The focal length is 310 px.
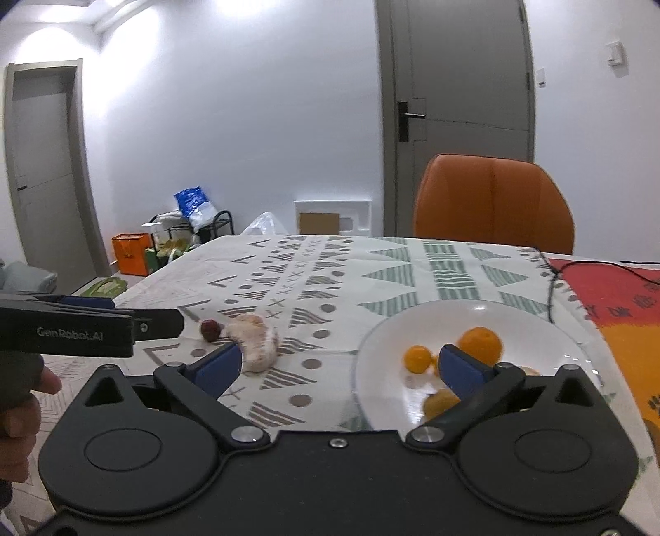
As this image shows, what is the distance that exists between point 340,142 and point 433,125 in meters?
0.537

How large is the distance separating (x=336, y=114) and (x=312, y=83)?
24.3 centimetres

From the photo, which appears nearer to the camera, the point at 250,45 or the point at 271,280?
the point at 271,280

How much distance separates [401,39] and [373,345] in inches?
68.70

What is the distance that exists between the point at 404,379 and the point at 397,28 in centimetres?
180.1

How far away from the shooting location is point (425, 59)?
1341 mm

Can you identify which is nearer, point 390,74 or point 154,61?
point 390,74

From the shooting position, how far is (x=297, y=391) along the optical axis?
24.8cm

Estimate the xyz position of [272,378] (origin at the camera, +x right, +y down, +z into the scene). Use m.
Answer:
(-0.060, 0.097, 0.263)

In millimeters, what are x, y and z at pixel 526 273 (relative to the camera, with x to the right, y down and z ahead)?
(296, 2, 419)

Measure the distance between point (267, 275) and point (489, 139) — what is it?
5.118 ft

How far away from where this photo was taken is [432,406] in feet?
0.657

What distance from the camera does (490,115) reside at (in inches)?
54.86

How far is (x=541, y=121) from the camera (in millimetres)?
1250

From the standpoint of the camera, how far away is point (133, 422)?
5.1cm

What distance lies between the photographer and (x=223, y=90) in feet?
5.313

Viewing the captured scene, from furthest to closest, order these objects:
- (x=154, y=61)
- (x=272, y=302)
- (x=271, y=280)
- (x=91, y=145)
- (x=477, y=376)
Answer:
(x=91, y=145) → (x=154, y=61) → (x=271, y=280) → (x=272, y=302) → (x=477, y=376)

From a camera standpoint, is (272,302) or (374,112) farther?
(374,112)

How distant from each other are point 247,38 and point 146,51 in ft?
3.078

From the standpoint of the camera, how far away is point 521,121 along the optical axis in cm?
135.6

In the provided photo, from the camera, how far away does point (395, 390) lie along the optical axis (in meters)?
0.232

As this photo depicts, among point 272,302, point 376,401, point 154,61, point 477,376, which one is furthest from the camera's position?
point 154,61

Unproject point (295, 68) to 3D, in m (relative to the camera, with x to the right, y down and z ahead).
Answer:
(-0.250, -1.186, 1.495)
